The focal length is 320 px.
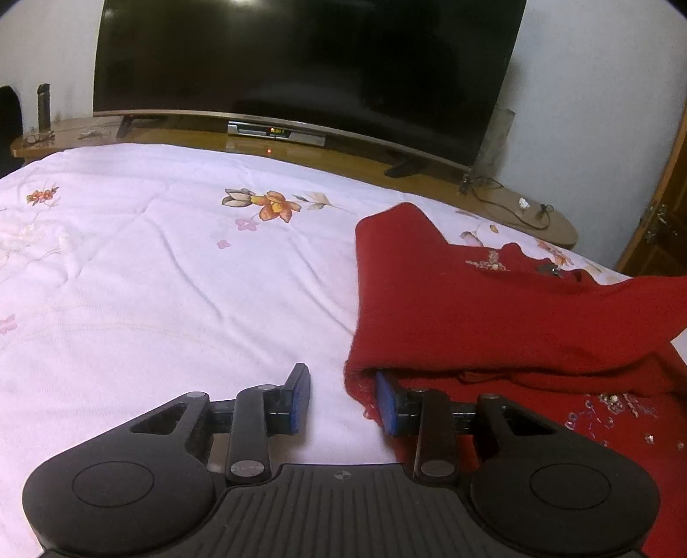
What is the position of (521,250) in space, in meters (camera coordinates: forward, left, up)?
(0.334, -0.205, 0.035)

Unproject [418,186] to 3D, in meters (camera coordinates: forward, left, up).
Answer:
(0.752, -0.181, 0.226)

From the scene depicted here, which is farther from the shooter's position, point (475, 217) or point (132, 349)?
point (475, 217)

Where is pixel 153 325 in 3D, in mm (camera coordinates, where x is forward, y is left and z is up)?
(150, 100, -24)

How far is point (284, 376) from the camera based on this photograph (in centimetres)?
15.0

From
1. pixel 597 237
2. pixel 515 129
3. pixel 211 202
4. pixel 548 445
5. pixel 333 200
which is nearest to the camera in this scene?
pixel 548 445

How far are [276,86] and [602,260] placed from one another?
150.1 centimetres

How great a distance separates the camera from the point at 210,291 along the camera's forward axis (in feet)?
0.599

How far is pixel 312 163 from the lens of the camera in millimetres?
729

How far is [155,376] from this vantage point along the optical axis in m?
0.127

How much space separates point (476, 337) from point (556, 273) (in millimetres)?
234

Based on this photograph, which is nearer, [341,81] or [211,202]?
[211,202]

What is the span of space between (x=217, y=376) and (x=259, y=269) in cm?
8.9

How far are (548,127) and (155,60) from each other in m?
1.298

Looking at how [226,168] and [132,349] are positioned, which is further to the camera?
[226,168]

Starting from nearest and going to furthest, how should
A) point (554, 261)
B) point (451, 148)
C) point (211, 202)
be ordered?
point (211, 202), point (554, 261), point (451, 148)

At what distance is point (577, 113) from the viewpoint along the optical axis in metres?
0.852

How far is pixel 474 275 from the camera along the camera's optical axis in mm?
224

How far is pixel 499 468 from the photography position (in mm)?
55

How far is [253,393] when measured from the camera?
99mm

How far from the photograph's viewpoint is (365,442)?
128 millimetres

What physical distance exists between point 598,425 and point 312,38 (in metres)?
0.876

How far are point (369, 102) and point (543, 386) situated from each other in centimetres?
76.4
